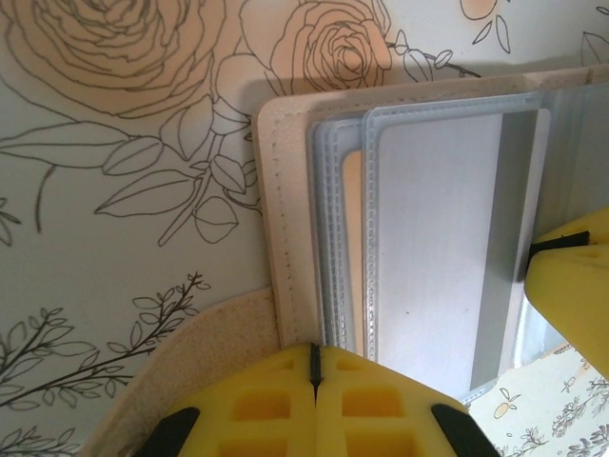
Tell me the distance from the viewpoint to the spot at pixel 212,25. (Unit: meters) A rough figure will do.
0.07
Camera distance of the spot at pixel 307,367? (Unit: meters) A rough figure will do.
0.08
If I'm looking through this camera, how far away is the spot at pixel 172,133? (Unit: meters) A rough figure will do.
0.07
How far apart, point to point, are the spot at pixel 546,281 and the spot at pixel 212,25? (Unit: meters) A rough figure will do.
0.10
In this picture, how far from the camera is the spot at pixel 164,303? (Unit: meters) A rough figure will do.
0.08
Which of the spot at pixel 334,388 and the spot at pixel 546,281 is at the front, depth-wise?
spot at pixel 334,388
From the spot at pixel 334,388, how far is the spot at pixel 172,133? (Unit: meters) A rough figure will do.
0.06
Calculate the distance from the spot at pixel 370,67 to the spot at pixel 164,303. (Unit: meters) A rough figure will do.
0.07
